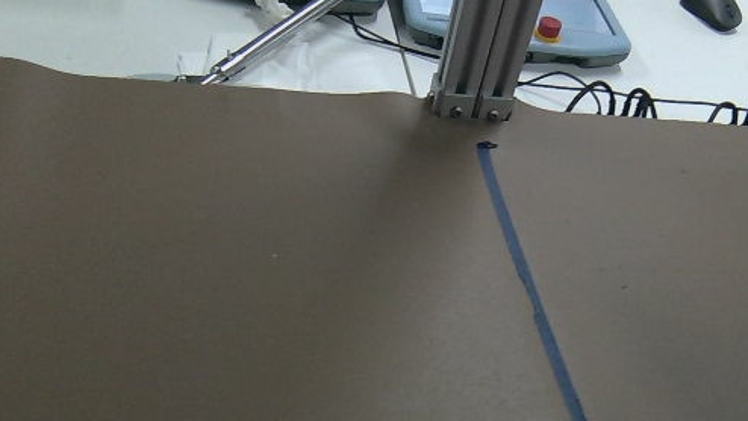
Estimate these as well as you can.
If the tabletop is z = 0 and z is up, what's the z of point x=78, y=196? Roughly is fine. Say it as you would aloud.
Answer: Zero inches.
